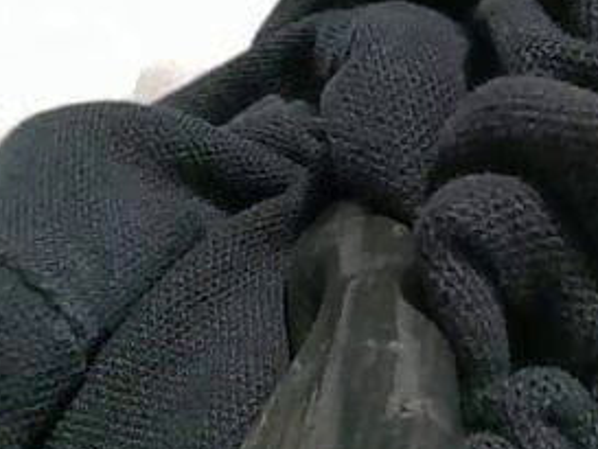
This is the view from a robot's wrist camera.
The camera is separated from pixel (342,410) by 63 millimeters.
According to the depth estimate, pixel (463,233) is 68 millimeters from the camera.
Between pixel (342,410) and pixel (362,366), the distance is 4 millimeters.
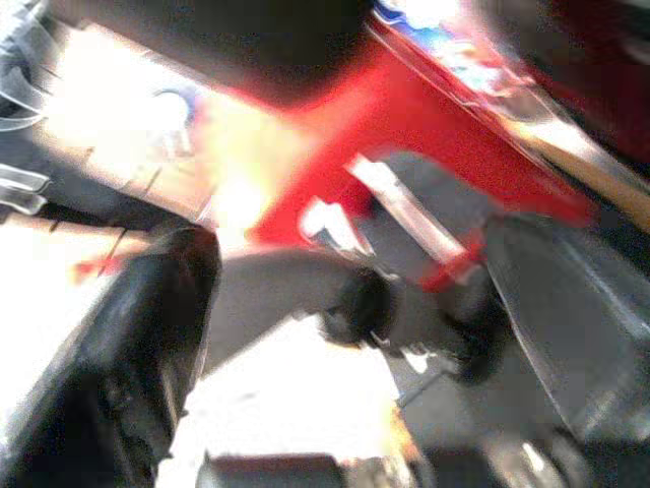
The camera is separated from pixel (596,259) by 66 millimeters.
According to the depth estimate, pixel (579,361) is 70 millimeters from the camera.
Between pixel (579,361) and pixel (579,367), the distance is 1 millimeter.
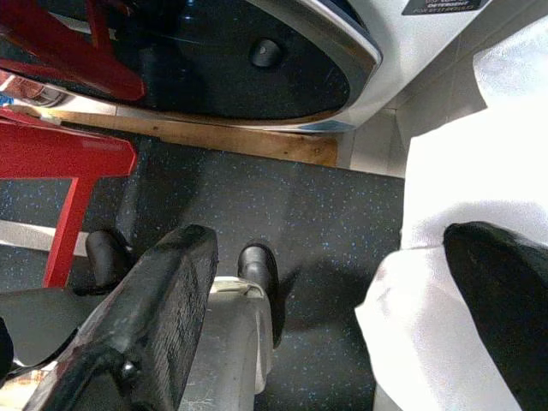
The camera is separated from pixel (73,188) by 518 millimeters.
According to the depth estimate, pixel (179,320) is 68 millimeters from the camera.
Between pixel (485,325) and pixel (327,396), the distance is 640 millimeters.
